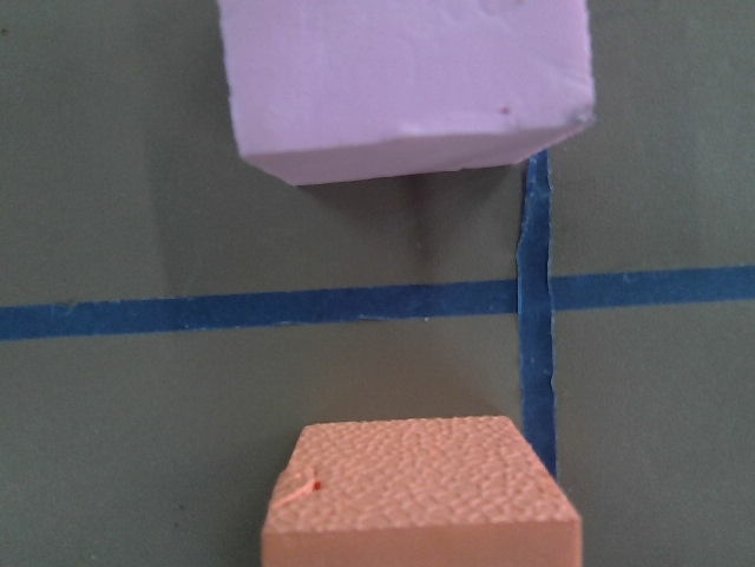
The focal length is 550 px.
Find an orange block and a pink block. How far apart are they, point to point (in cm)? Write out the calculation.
Orange block: at (409, 493), depth ≈ 11.3 cm
Pink block: at (349, 89), depth ≈ 9.5 cm
Gap in the image plane ≈ 7.8 cm
Depth gap = 11.3 - 9.5 = 1.8 cm
Straight-line distance = sqrt(gap in the image plane^2 + depth gap^2) = sqrt(7.8^2 + 1.8^2) = 8.0 cm
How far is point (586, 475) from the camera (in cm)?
16.1
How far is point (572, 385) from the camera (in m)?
0.159
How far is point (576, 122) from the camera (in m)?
0.095
